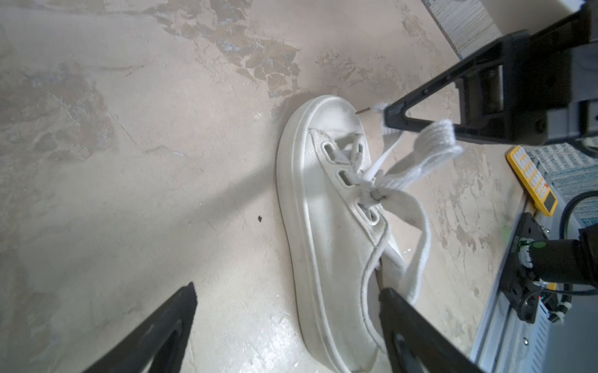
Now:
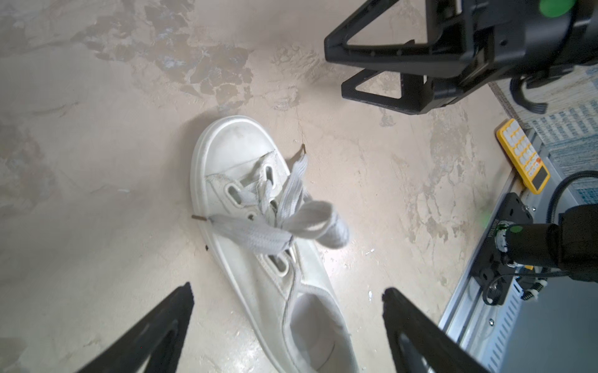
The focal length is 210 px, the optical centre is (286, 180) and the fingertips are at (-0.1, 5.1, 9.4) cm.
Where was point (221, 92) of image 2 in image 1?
[272, 80]
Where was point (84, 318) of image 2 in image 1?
[126, 281]
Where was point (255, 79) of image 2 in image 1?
[301, 73]
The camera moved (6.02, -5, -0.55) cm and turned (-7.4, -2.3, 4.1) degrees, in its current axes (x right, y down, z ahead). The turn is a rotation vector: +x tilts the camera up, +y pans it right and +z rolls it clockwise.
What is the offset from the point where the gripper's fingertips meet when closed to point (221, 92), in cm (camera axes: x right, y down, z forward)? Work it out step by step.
In image 1: (272, 80)
Lens distortion: small
With the camera's turn undone = (272, 80) rotated by (7.4, 2.3, -4.1) degrees = (271, 46)
Parallax in x = 271 − 221 = 50 px
Pixels from centre = 271 − 286 = -15 px
Depth = (focal length × move right − pixels from centre × move ahead) ÷ parallax = (210 × 6.02 − (-15) × (-0.55)) ÷ 50 = (1264.2 − 8.25) ÷ 50 = 1255.95 ÷ 50 = 25.1 cm
Right of the camera ≈ -7.7 cm
Down from the camera ≈ -9.7 cm
Offset = (right, down, depth) − fingertips = (-7.7, -9.7, 25.1) − (-0.1, 5.1, 9.4) = (-7.6, -14.8, 15.7) cm
Between the fingers? no
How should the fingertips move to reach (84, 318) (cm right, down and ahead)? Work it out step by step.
In image 1: (126, 281)
Lens distortion: small
With the camera's turn undone = (126, 281) rotated by (7.4, 2.3, -4.1) degrees = (153, 257)
Parallax in x = 153 − 84 = 69 px
Pixels from centre = 153 − 286 = -133 px
Depth = (focal length × move right − pixels from centre × move ahead) ÷ parallax = (210 × 6.02 − (-133) × (-0.55)) ÷ 69 = (1264.2 − 73.15) ÷ 69 = 1191.05 ÷ 69 = 17.3 cm
Right of the camera ≈ -16.8 cm
Down from the camera ≈ 10.8 cm
Offset = (right, down, depth) − fingertips = (-16.8, 10.8, 17.3) − (-0.1, 5.1, 9.4) = (-16.7, 5.7, 7.9) cm
Between the fingers? no
